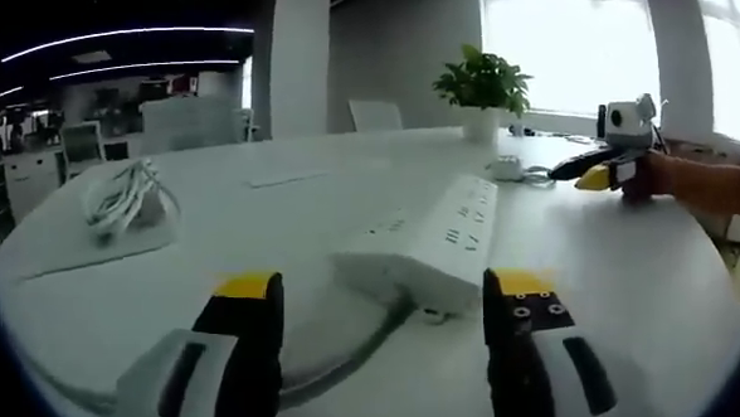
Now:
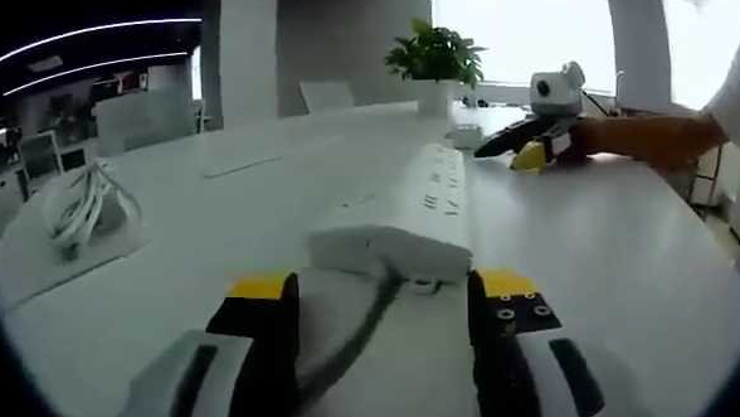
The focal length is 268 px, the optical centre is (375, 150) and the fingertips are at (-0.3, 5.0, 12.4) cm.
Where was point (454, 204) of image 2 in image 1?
[476, 240]
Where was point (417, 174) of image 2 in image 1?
[446, 206]
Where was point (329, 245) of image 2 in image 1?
[349, 268]
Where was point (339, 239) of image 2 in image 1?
[359, 263]
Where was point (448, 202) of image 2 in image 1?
[470, 237]
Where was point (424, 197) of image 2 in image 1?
[448, 230]
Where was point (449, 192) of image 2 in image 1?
[474, 226]
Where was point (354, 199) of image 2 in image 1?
[382, 226]
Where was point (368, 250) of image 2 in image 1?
[384, 277]
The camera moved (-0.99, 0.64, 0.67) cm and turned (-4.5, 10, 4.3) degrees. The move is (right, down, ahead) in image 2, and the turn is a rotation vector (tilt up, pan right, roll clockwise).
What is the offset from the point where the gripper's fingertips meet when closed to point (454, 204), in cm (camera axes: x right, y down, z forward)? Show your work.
In image 1: (476, 240)
Lens distortion: too large to triangulate
Estimated depth ~ 16.1 cm
Right of the camera ~ 5.0 cm
Down from the camera ~ 3.4 cm
From the fingertips = (right, down, depth) - fingertips = (5.0, 3.4, 16.1) - (-0.3, 5.0, 12.4) = (5.3, -1.6, 3.7) cm
Would closing now pinch that exact spot? no
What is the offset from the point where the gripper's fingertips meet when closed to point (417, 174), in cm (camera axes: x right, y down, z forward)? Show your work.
In image 1: (446, 206)
Lens distortion: too large to triangulate
Estimated depth ~ 19.4 cm
Right of the camera = (x - centre x) * depth / focal length = (417 - 375) * 19.4 / 268 = 3.0 cm
Down from the camera = (y - centre y) * depth / focal length = (174 - 150) * 19.4 / 268 = 1.7 cm
From the fingertips = (right, down, depth) - fingertips = (3.0, 1.7, 19.4) - (-0.3, 5.0, 12.4) = (3.3, -3.3, 7.0) cm
Would closing now pinch that exact spot? no
